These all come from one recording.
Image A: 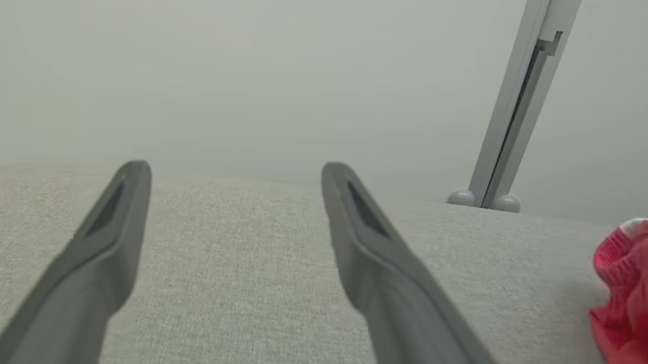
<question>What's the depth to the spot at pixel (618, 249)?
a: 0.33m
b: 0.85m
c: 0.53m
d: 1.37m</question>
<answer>a</answer>
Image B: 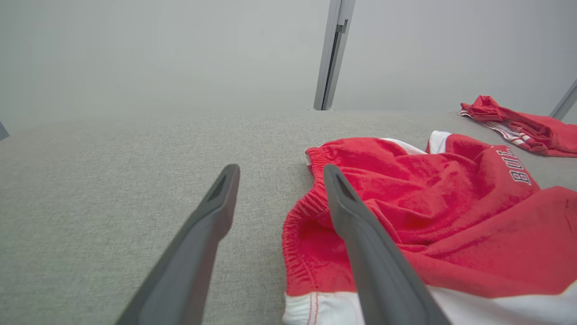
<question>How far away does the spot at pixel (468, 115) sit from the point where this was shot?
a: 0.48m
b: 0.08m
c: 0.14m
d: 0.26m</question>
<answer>a</answer>
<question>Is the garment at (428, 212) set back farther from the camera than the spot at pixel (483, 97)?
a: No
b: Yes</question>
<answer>a</answer>
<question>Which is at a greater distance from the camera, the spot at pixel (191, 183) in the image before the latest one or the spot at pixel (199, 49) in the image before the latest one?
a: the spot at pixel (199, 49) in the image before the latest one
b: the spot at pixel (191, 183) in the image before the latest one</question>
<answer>a</answer>
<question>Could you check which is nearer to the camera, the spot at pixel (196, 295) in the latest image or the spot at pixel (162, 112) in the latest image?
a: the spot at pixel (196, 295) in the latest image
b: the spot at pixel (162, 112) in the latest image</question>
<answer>a</answer>
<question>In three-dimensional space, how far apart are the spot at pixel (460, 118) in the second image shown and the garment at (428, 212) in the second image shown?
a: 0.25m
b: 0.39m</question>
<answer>b</answer>
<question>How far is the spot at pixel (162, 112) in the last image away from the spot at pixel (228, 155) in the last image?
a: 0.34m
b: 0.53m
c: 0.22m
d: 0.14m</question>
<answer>b</answer>
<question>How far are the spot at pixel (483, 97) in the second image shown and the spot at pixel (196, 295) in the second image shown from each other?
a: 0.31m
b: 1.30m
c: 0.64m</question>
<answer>c</answer>
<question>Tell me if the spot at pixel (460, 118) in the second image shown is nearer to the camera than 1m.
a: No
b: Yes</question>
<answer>b</answer>
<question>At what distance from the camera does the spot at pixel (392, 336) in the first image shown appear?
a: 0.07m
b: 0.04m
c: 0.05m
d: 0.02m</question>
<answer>a</answer>
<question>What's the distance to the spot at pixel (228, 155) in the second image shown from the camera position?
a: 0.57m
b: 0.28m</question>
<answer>b</answer>
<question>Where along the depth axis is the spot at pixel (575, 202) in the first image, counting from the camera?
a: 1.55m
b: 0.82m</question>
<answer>b</answer>
